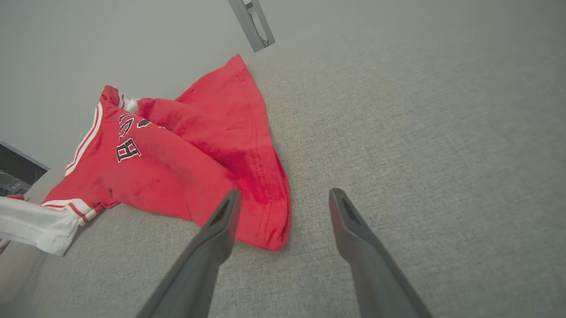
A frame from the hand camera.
Operator: Looking at this photo, would you say the surface at [157, 244] is nearer to the camera than the surface at [249, 221]? Return JSON.
Robot: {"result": false}
Operator: Which sits further from the lens, the surface at [165, 122] or the surface at [237, 178]? Return JSON.
Robot: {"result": "surface at [165, 122]"}
Operator: Please compute the straight-line distance between the surface at [213, 168] and the surface at [249, 221]. Give it in centimetres. Return JSON.
Robot: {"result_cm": 5.6}
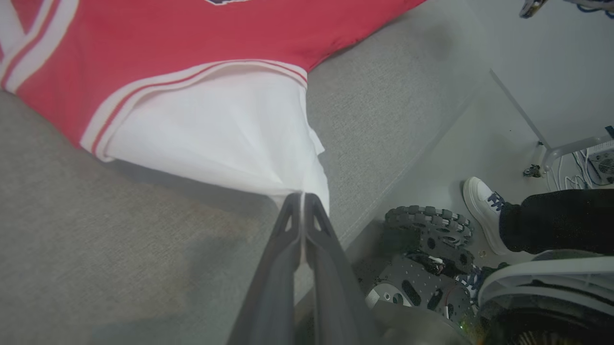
Operator: Please compute the straight-line distance between the surface at [173, 205] and the surface at [191, 187]. Give it in centimetres. Return JSON.
Robot: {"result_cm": 1.7}
